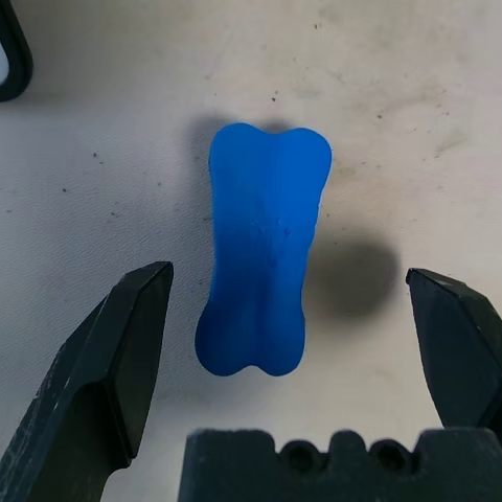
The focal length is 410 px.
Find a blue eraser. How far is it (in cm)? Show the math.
Pixel: (260, 256)
Opposite edges: (253, 365), (272, 133)
Size in the image = sqrt((272 - 253)^2 + (365 - 133)^2) = 233 px
Actual size ≈ 6.6 cm
Depth = focal length * actual size / size in the image = 410 * 6.6 / 233 = 11.6 cm
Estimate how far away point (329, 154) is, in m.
0.117
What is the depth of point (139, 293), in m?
0.097
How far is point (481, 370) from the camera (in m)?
0.083
